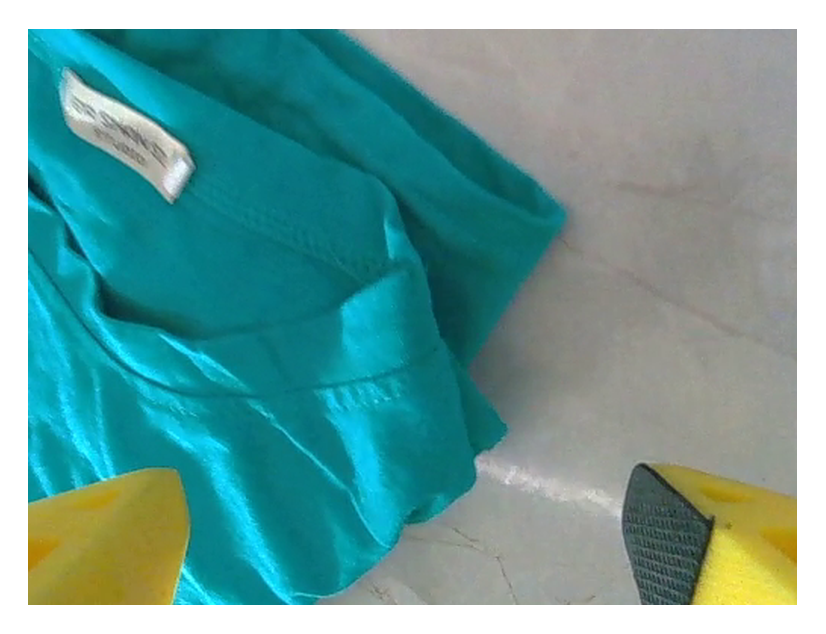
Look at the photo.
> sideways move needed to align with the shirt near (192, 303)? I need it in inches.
2.0 inches left
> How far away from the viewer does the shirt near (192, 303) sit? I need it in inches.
about 5.8 inches
